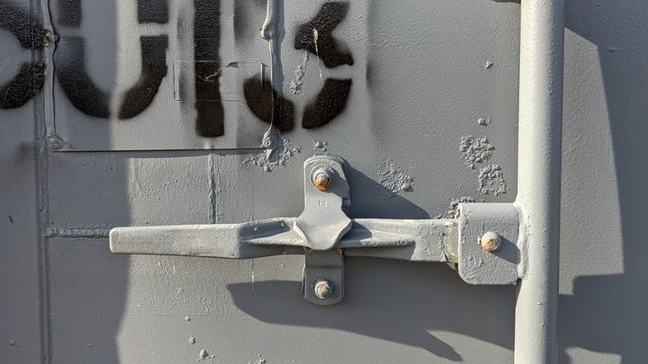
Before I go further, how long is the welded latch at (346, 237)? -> About 0.369 m
